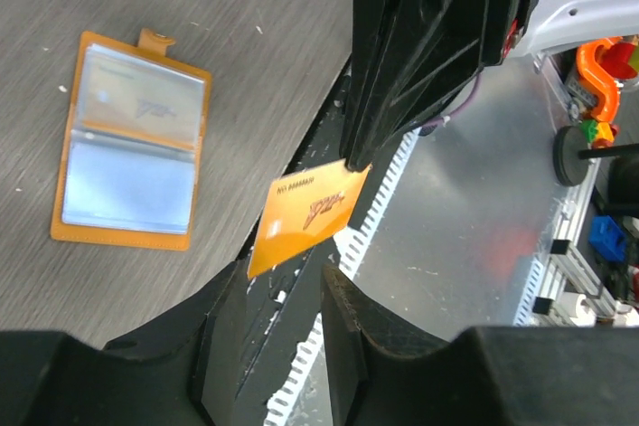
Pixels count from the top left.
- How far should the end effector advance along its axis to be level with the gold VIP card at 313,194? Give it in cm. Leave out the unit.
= 4.5
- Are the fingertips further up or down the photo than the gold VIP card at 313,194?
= Down.
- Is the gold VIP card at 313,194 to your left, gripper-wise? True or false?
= False.
